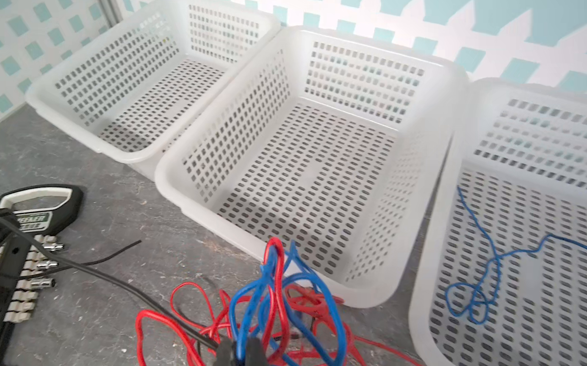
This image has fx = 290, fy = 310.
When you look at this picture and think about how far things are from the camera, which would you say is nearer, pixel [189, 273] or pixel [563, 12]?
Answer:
Pixel [189, 273].
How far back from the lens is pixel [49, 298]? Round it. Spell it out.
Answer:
Thirty centimetres.
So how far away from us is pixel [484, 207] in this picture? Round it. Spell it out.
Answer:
Forty-two centimetres.
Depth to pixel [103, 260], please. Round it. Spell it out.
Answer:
Thirty-four centimetres.
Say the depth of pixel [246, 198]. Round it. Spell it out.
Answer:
Forty centimetres.
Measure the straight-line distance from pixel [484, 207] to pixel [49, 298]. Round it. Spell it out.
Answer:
Fifty-seven centimetres.
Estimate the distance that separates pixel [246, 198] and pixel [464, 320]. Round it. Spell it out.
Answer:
Twenty-eight centimetres.
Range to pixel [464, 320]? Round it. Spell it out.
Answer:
Thirty-three centimetres.
